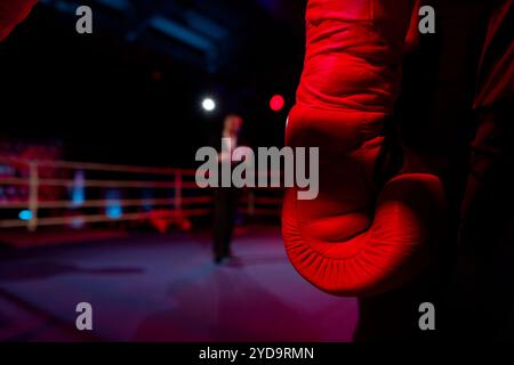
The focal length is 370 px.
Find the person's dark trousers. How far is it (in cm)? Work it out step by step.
Position in the image: (224, 220)
Endpoints: (221, 258), (227, 187)
Size in the image = √((227 − 221)² + (258 − 187)²) = 71 px
Physical size ≈ 88.0 cm
Depth = focal length × physical size ÷ size in the image = 370 × 88.0 ÷ 71 = 458.6 cm
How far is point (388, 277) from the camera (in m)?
1.373
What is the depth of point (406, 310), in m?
1.666
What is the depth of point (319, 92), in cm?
144.9
